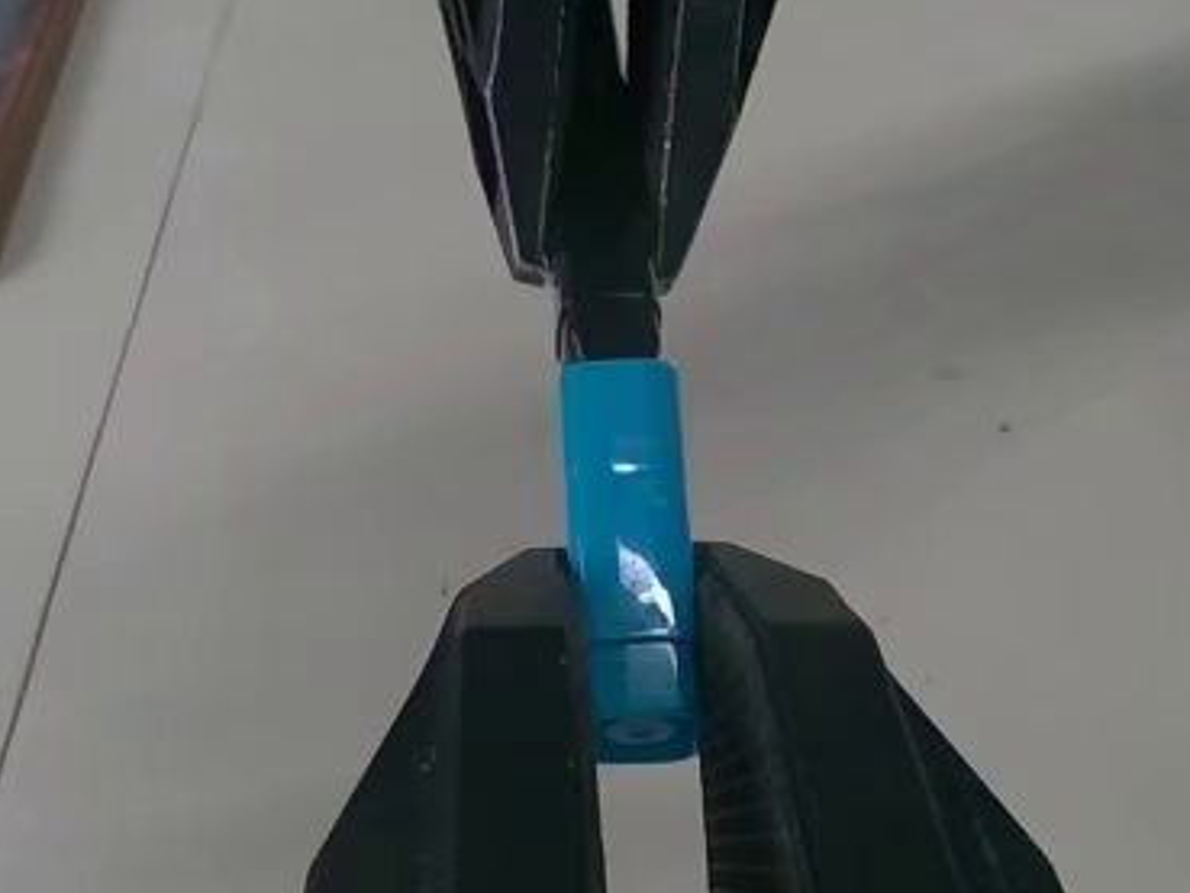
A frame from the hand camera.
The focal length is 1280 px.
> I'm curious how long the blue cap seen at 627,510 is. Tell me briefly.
From one end to the other, the blue cap seen at 627,510 is roughly 0.032 meters.
